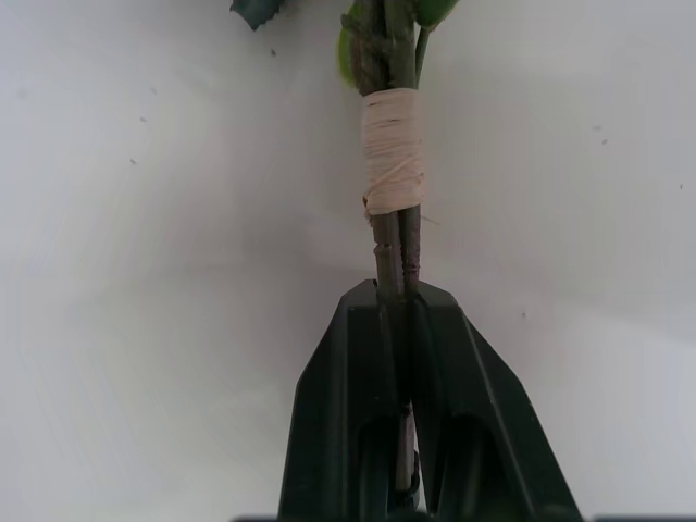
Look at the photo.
Please compare the spot at pixel (343, 62) and the spot at pixel (382, 108) and say which is nearer to the camera.
spot at pixel (382, 108)
Tell me the distance between the spot at pixel (382, 108) and the spot at pixel (343, 62). [m] Leave out the unit.
0.031
How far into the scene is the spot at pixel (555, 480), counting from the camera? [m] Leave out the unit.
0.057
Of the spot at pixel (376, 139) and the spot at pixel (287, 32), which one is farther from the camera?
spot at pixel (287, 32)
What's the length of the vector from the spot at pixel (376, 139) to the spot at pixel (287, 32)? [m] Leave out the unit.
0.047
